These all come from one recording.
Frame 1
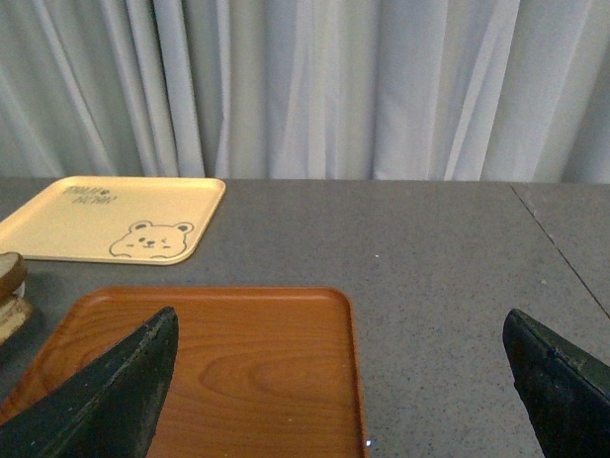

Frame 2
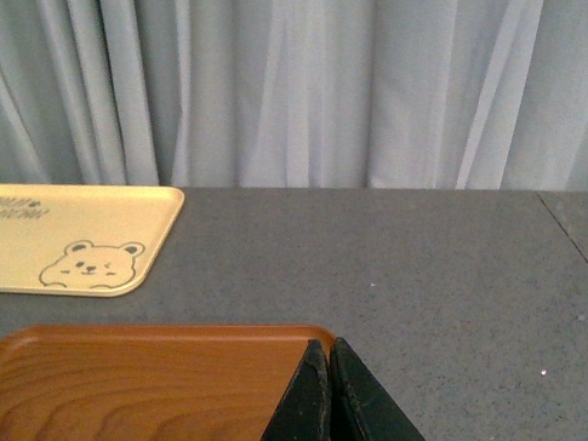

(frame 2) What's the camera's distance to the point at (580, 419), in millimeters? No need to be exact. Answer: 361
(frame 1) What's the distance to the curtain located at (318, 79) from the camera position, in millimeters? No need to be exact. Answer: 592
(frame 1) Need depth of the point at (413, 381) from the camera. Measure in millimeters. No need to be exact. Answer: 356
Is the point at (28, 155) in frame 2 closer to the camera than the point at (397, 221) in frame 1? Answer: no
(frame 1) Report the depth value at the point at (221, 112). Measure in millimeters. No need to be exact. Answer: 645
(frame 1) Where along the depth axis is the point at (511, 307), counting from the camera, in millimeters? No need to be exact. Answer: 433
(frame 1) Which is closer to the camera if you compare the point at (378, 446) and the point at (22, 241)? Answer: point at (378, 446)
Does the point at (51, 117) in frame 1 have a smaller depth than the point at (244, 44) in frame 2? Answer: no
